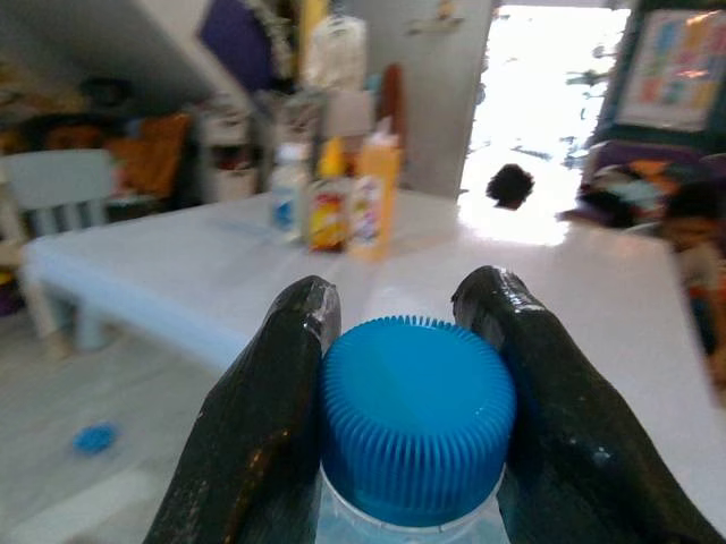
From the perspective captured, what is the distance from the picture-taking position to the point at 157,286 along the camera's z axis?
49.0cm

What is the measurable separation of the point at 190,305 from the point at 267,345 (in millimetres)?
423

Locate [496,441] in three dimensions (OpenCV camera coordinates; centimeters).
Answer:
(1.8, 2.4, 6.1)

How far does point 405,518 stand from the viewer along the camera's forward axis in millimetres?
62

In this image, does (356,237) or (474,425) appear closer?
(474,425)

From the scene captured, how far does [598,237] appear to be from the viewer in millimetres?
886

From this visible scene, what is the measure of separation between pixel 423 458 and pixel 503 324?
27 mm

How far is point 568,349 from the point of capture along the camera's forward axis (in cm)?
6.7

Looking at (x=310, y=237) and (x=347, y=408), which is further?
(x=310, y=237)

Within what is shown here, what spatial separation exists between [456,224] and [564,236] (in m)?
0.21

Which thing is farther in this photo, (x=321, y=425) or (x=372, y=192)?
(x=372, y=192)

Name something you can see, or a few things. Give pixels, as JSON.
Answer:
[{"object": "blue-capped clear bottle", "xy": [415, 422]}]

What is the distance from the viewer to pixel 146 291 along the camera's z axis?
0.48m

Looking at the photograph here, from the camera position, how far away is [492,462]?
6.1 cm

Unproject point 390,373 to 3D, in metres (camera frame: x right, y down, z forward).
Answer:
(0.004, 0.016, 0.068)

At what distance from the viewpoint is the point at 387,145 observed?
0.54 meters

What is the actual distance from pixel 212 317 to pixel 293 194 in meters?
0.23

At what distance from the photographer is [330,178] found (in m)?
0.59
